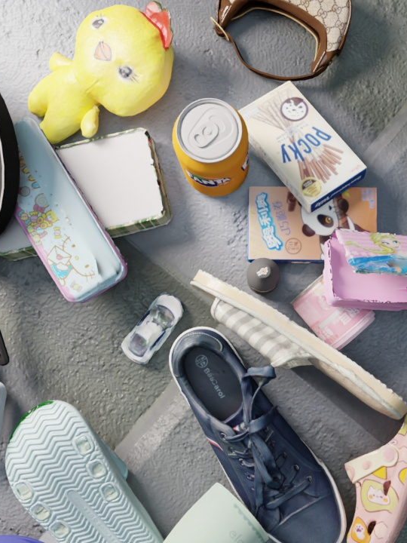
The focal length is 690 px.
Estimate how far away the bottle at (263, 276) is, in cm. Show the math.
Endpoints: (263, 258), (263, 294)
Real size ≈ 4.1 cm
Size in the image = 294 - 258 = 36 px
Depth = focal length · real size / size in the image = 690 · 4.1 / 36 = 78.6 cm
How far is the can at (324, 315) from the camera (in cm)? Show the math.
Endpoints: (300, 292), (360, 333)
Real size ≈ 8.2 cm
Size in the image = √((360 - 300)² + (333 - 292)²) = 73 px
Depth = focal length · real size / size in the image = 690 · 8.2 / 73 = 77.5 cm
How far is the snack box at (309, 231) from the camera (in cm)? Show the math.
Endpoints: (247, 223), (377, 224)
Real size ≈ 15.2 cm
Size in the image = √((377 - 247)² + (224 - 223)²) = 130 px
Depth = focal length · real size / size in the image = 690 · 15.2 / 130 = 80.7 cm
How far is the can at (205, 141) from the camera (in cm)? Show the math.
Endpoints: (210, 97), (210, 196)
Real size ≈ 10.9 cm
Size in the image = 196 - 97 = 99 px
Depth = focal length · real size / size in the image = 690 · 10.9 / 99 = 76.0 cm
